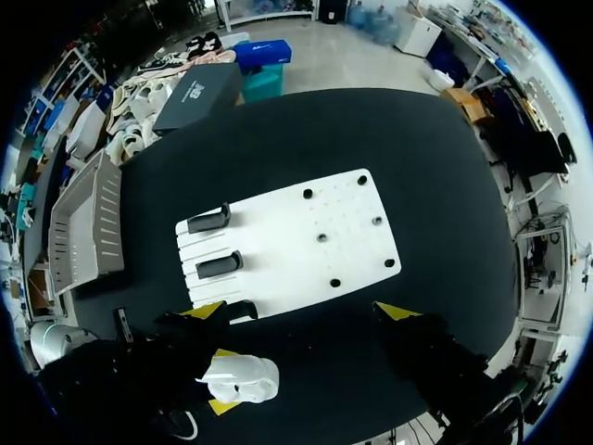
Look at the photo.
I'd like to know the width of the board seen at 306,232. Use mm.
160 millimeters.
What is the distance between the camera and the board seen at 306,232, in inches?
9.9 inches.
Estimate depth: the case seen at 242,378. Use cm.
8.7 centimeters.
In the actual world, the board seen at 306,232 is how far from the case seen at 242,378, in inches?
7.5 inches.
